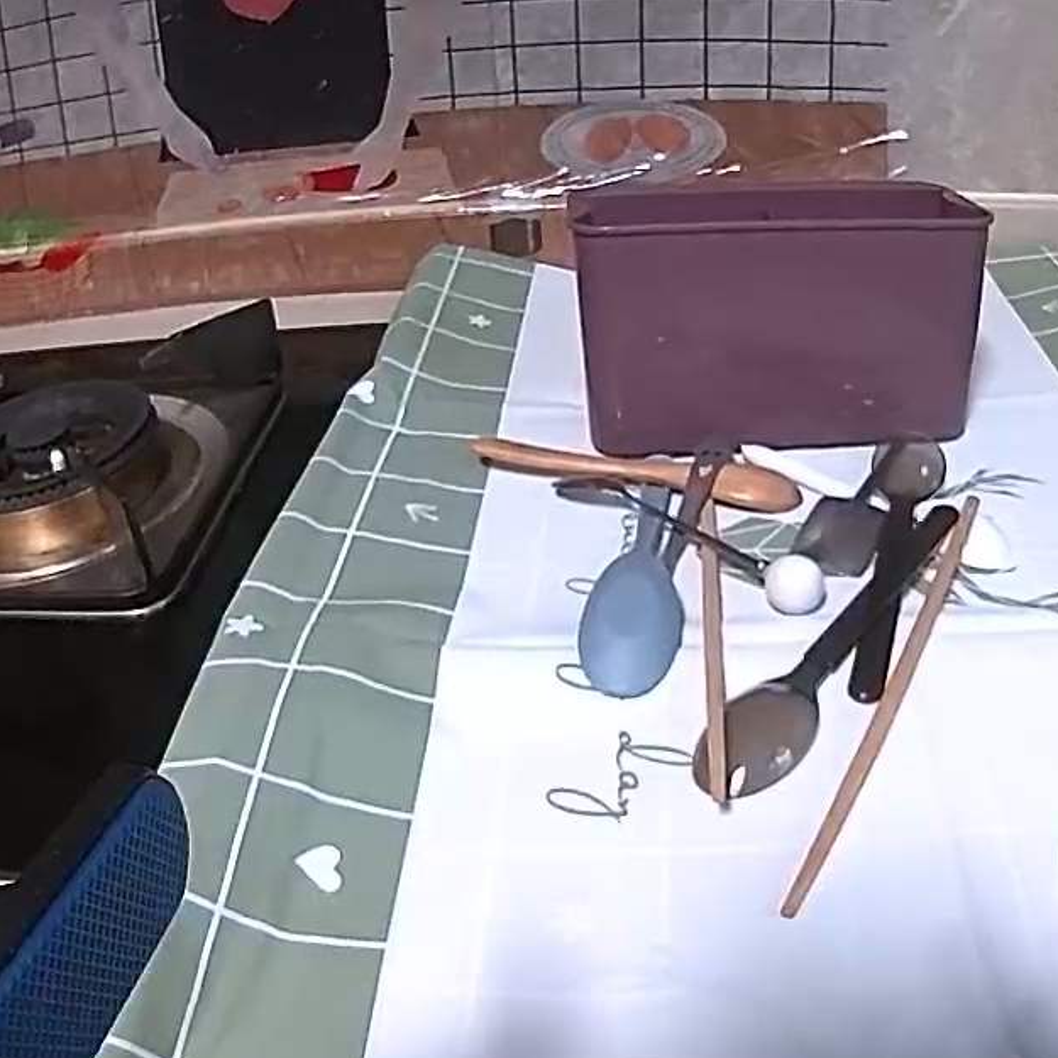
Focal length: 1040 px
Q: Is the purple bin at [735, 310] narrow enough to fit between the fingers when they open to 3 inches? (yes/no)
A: No
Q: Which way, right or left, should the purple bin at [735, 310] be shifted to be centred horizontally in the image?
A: Left
